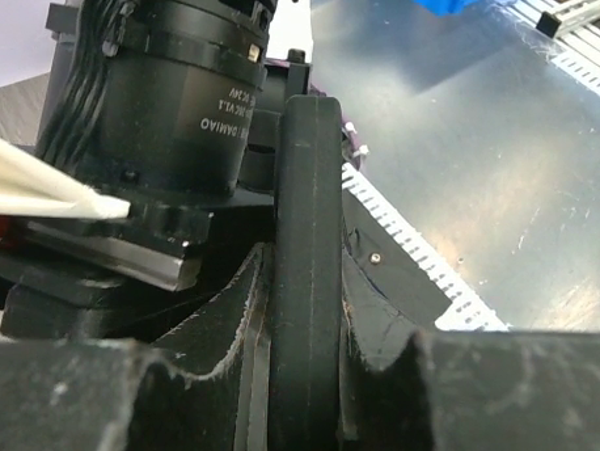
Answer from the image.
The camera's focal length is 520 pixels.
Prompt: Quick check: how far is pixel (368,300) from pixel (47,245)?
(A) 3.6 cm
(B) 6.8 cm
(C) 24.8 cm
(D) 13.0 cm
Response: B

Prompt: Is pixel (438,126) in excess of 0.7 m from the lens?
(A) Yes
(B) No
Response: B

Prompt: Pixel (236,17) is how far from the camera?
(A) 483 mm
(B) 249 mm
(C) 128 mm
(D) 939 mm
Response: C

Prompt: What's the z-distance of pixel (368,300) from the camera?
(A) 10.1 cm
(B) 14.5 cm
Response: A

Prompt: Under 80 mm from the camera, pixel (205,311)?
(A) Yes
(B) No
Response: B

